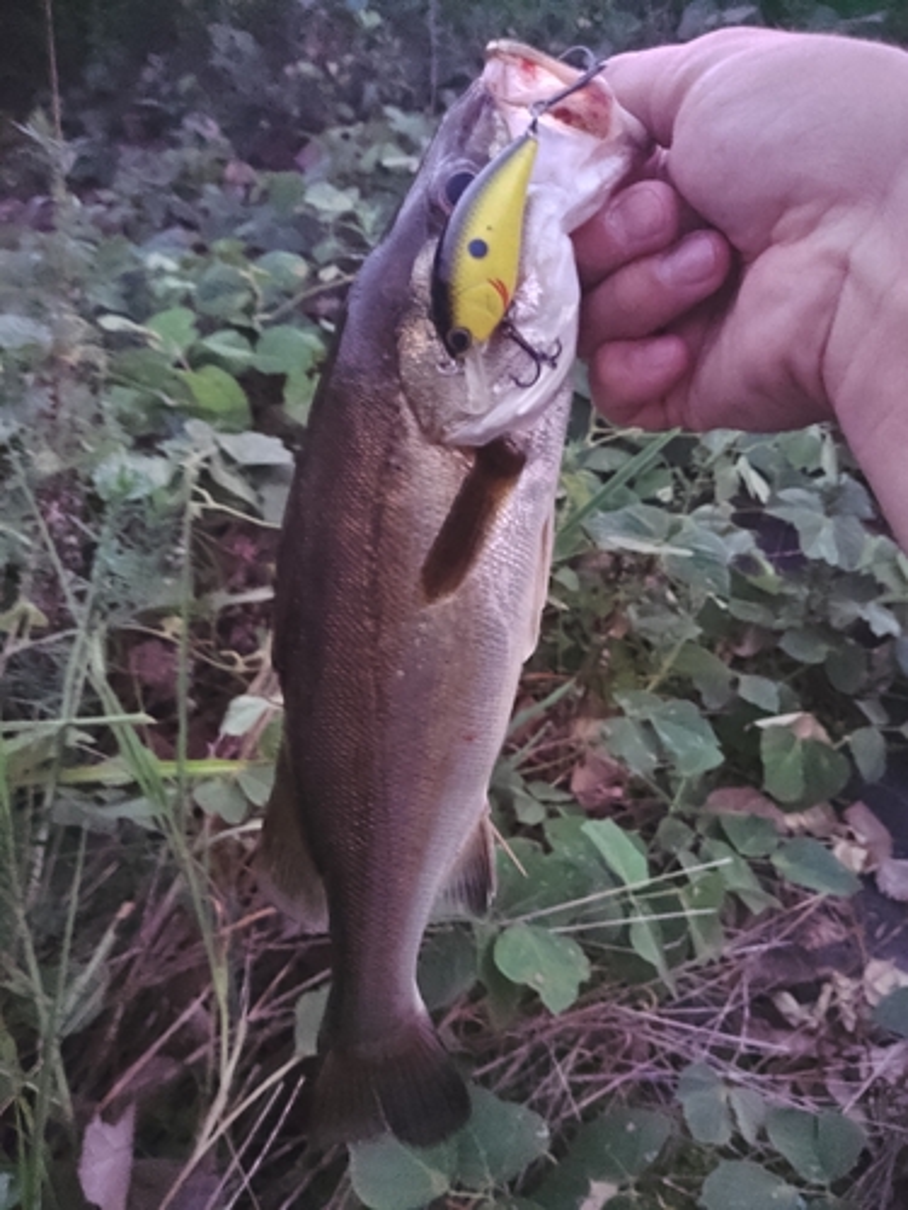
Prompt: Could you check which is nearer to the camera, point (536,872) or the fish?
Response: The fish

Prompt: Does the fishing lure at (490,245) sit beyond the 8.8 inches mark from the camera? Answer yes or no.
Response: Yes

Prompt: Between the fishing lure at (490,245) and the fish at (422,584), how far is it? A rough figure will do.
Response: Approximately 4 inches

